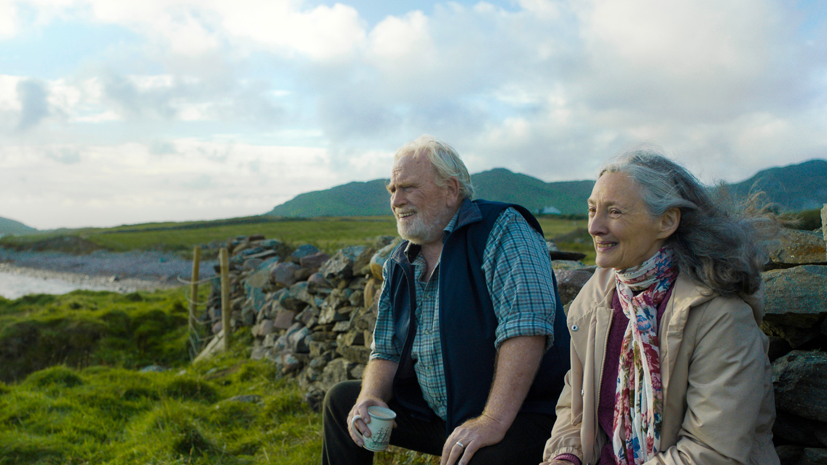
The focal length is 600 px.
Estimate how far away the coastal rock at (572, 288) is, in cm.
455.1
